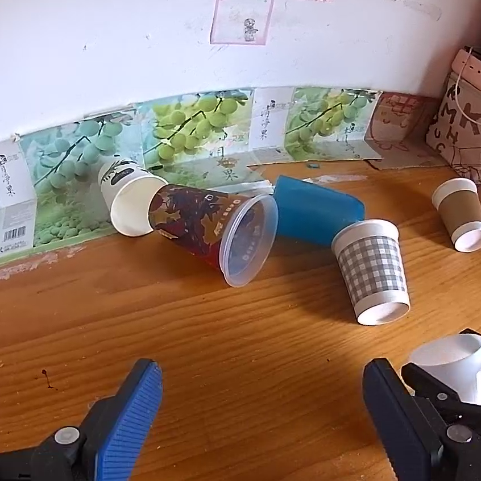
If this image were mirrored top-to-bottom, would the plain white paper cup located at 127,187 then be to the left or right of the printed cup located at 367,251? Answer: left
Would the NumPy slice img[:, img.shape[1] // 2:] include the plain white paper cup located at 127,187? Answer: no
